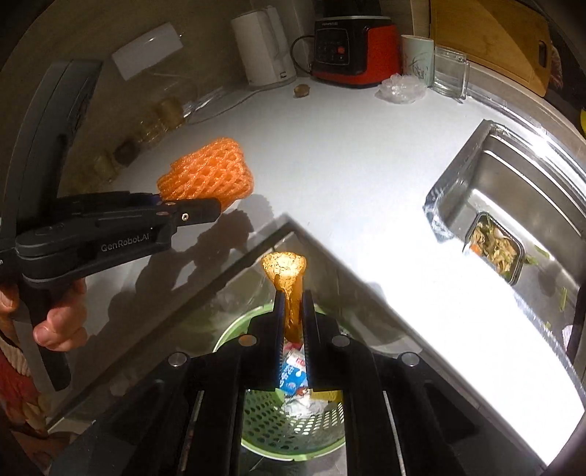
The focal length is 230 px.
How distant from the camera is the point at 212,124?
1.540 ft

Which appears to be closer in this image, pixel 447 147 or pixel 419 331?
pixel 419 331

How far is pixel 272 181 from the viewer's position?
29.2 centimetres

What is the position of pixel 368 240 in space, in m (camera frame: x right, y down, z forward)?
(0.075, -0.001, 0.214)

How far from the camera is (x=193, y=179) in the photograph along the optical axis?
5.84 inches

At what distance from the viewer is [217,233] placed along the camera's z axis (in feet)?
0.86

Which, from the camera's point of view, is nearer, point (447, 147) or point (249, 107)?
point (447, 147)

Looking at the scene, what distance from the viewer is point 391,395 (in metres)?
0.06

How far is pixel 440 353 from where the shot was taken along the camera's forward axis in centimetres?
14.0

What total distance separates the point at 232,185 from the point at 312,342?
4.72 inches

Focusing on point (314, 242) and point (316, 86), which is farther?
point (316, 86)

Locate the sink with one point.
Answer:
(513, 205)

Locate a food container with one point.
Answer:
[494,245]

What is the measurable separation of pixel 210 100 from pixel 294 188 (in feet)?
1.85

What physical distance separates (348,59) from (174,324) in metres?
0.59

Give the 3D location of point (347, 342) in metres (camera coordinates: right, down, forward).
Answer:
(0.021, 0.038, 0.077)

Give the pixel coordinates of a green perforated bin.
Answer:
(278, 425)

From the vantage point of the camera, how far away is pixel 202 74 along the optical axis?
0.52 m

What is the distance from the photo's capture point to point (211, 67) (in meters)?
0.52

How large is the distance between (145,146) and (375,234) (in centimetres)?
64.8
